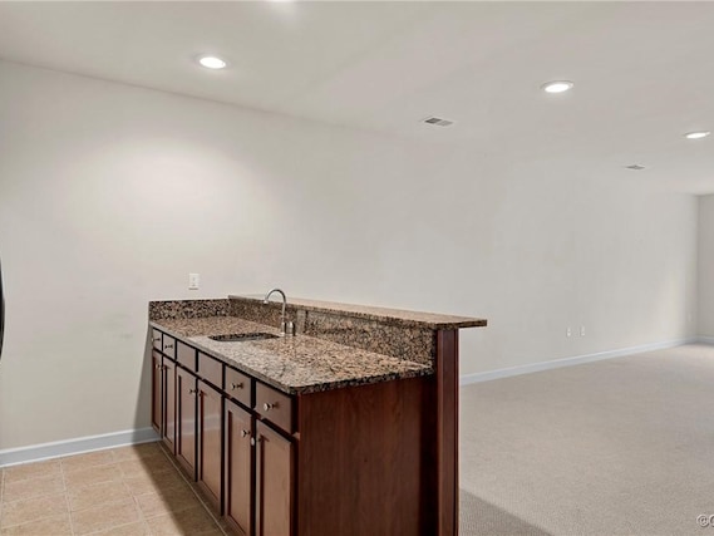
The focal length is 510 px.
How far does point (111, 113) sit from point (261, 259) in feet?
4.86

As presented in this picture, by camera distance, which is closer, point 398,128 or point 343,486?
point 343,486

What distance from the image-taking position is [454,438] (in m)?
2.06

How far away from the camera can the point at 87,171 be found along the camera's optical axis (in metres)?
3.50

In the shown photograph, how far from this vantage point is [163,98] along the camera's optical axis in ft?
12.3

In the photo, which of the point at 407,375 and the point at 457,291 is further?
the point at 457,291

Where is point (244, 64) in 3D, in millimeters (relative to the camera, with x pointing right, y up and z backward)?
(-705, 1274, -3211)

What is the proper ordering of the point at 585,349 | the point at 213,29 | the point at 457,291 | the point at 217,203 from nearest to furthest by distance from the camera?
the point at 213,29, the point at 217,203, the point at 457,291, the point at 585,349

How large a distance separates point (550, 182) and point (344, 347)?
4.49m

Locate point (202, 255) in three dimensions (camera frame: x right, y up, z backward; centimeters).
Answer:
(-117, 10, -391)

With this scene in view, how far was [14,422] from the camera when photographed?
330 centimetres

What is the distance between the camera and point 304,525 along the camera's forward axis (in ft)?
5.75

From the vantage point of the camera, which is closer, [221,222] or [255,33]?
[255,33]

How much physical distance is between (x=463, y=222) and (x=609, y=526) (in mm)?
3389

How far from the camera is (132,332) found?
12.1 ft

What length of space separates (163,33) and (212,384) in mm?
1914

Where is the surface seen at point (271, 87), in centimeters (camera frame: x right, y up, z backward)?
(-60, 127, -360)

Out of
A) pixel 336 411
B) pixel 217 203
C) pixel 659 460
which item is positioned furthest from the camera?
pixel 217 203

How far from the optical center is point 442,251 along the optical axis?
17.1 ft

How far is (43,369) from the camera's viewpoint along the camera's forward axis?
3402 mm

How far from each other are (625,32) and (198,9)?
7.25 ft

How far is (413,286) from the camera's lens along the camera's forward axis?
197 inches

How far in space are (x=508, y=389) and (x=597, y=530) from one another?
2784 mm
